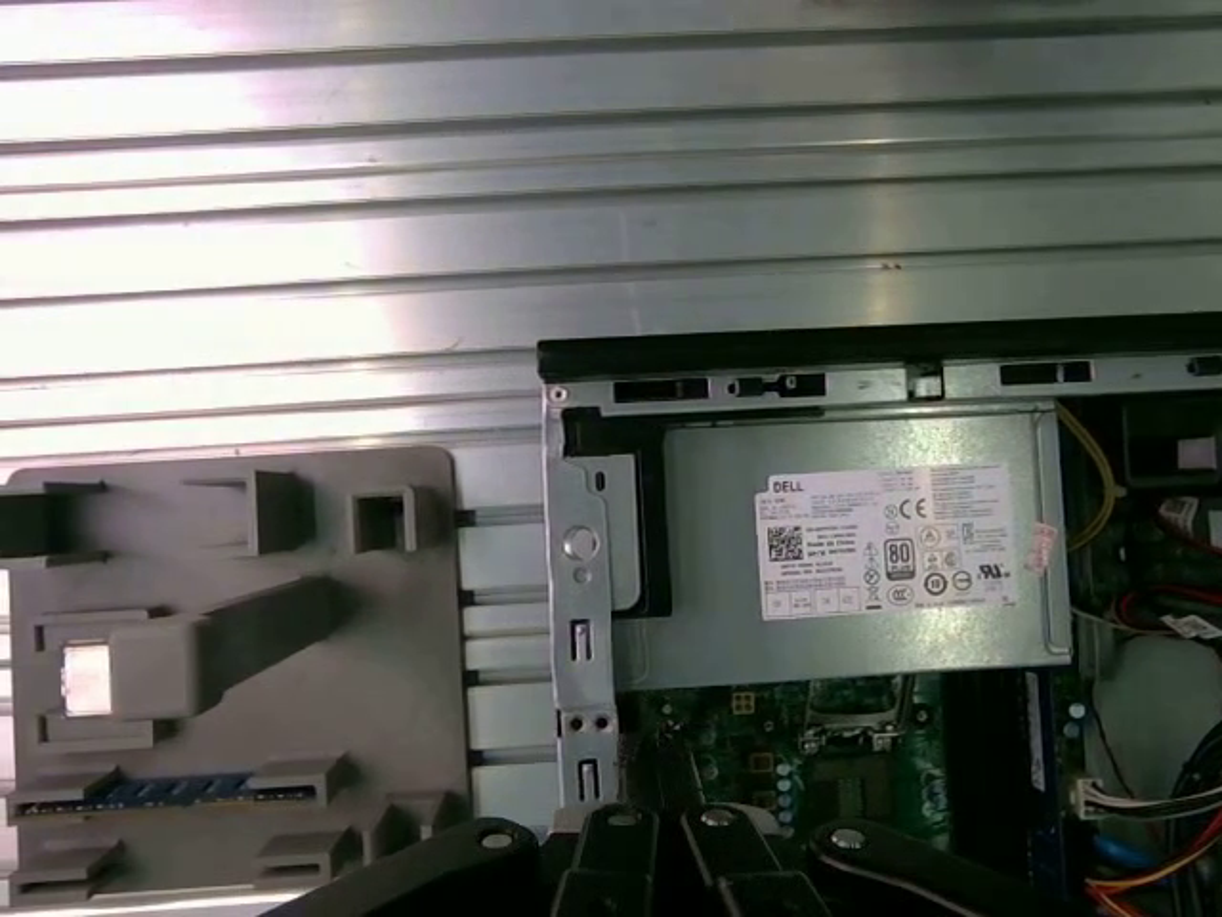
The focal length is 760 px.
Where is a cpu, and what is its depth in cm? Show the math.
Location: (90, 679)
Edges: (86, 642), (86, 715)
Span in pixels = 715 - 642 = 73 px
True span: about 3.5 cm
Depth = focal length * true span / span in pixels = 760 * 3.5 / 73 = 36.4 cm
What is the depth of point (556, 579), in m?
0.209
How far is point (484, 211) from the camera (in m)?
0.388
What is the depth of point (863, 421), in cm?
22.5
